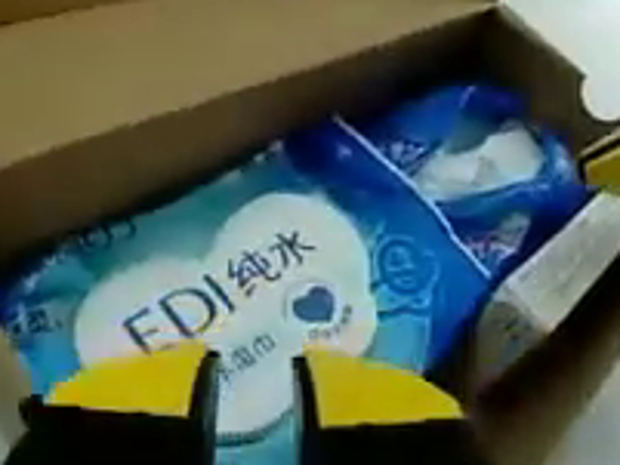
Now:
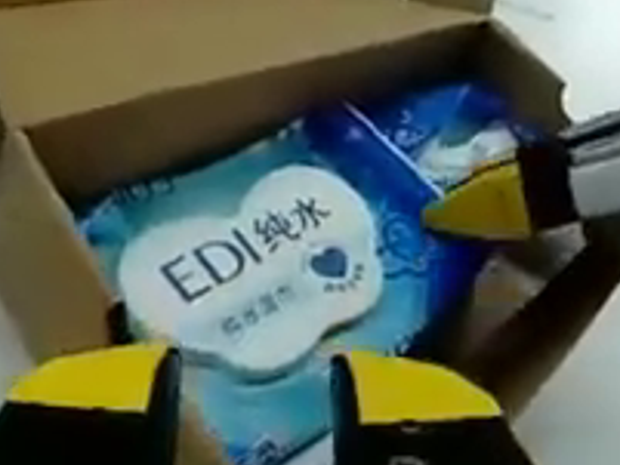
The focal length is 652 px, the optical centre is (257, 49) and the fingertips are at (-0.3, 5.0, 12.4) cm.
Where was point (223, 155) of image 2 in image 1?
[193, 188]
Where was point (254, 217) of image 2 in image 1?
[228, 257]
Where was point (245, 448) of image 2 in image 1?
out of view
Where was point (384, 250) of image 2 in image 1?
[379, 285]
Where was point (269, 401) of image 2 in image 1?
[249, 464]
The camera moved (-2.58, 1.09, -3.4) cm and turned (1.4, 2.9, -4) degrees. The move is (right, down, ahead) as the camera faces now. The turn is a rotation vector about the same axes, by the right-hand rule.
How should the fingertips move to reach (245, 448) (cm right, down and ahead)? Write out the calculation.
Match in image 1: out of view, so can't triangulate
Estimated depth: about 18.3 cm
Right of the camera: about -0.4 cm
Down from the camera: about 12.9 cm
From the fingertips = (right, down, depth) - fingertips = (-0.4, 12.9, 18.3) - (-0.3, 5.0, 12.4) = (-0.1, 7.9, 5.9) cm
Between the fingers? no
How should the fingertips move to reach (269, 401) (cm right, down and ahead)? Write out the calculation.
Match in image 1: (249, 464)
Lens distortion: too large to triangulate
Estimated depth: about 19.7 cm
Right of the camera: about 0.4 cm
Down from the camera: about 11.9 cm
From the fingertips = (right, down, depth) - fingertips = (0.4, 11.9, 19.7) - (-0.3, 5.0, 12.4) = (0.7, 6.9, 7.3) cm
Between the fingers? no
